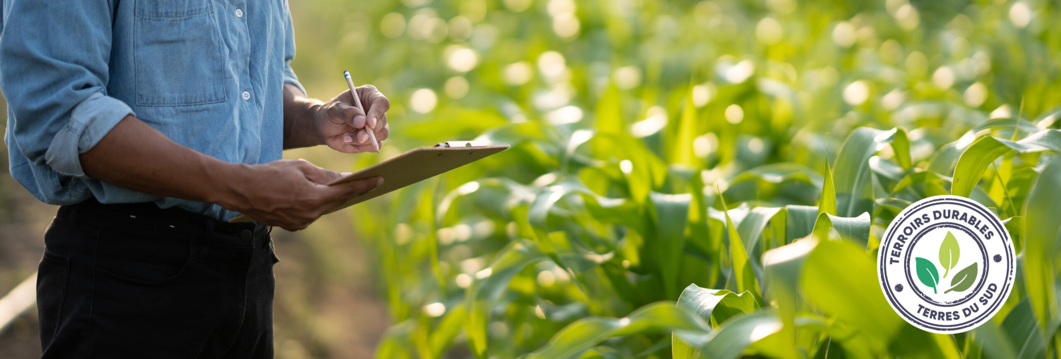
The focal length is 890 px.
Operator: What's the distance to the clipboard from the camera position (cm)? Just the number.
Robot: 103.3
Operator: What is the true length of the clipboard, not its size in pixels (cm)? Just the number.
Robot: 33.5
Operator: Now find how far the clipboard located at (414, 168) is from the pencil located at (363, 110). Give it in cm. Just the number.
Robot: 17.4
